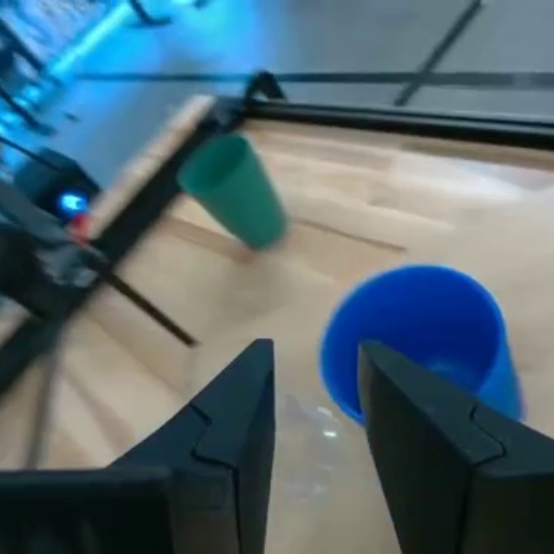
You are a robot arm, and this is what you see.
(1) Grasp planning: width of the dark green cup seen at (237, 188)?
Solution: 6.7 centimeters
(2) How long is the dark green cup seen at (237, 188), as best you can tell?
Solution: 12.4 centimeters
